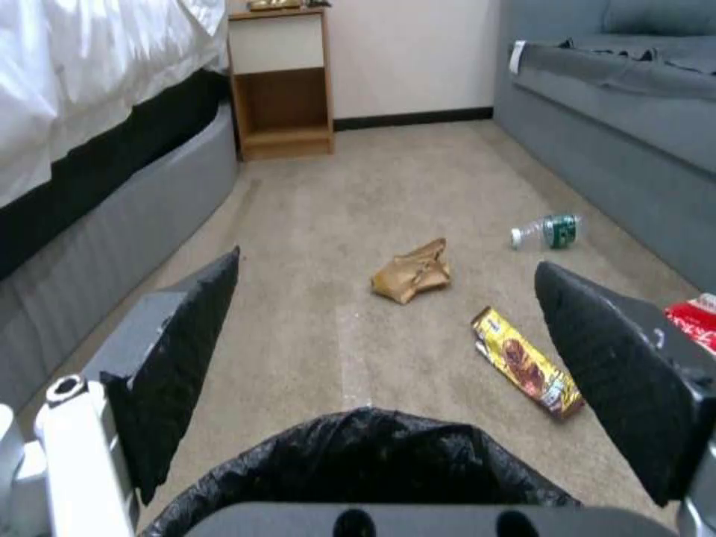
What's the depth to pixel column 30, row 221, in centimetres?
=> 57.3 centimetres
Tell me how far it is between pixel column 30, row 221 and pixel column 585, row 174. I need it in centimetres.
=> 133.4 centimetres
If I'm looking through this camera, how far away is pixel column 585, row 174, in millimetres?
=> 1102 millimetres
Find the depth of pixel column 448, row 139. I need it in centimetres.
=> 165.0 centimetres
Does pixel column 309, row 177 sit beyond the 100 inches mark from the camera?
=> No
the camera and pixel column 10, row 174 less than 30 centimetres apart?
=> No
